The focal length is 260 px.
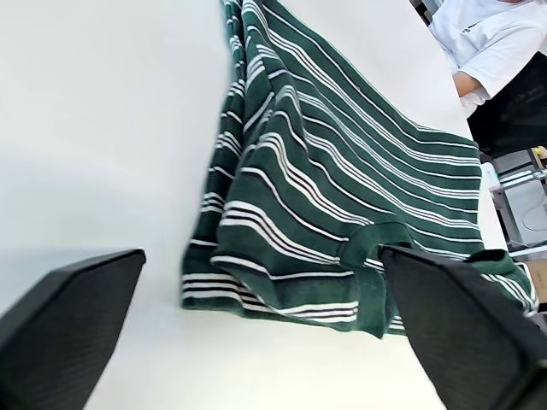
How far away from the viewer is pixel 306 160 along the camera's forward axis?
16.8 cm

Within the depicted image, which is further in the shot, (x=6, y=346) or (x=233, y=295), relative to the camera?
(x=233, y=295)

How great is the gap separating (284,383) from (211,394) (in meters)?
0.039

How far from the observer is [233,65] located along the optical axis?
0.174 m

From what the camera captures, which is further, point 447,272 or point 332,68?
point 332,68

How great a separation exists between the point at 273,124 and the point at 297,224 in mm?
60

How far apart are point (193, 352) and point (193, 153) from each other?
0.320 ft

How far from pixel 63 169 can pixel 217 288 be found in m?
0.079

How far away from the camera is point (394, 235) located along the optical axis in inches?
7.35

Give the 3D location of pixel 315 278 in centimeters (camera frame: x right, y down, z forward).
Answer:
(2.5, 3.0, 14.4)

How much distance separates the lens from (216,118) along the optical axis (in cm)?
15.3

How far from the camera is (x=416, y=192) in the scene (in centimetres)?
27.3

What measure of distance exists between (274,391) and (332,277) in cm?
6.5

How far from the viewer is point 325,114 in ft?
0.680

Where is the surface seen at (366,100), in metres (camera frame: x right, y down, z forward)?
(0.100, -0.130, 0.273)

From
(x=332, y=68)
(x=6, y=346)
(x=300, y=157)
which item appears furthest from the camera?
(x=332, y=68)

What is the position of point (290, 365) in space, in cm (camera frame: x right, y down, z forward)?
(1.0, 7.3, 13.5)

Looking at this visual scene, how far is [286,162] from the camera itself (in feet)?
0.501

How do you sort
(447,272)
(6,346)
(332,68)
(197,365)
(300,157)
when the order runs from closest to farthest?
(6,346)
(447,272)
(197,365)
(300,157)
(332,68)

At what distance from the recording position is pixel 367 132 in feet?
0.840

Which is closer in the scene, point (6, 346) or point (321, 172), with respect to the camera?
point (6, 346)

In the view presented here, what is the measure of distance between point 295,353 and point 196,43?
0.635 feet

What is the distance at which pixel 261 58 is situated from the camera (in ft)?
0.565
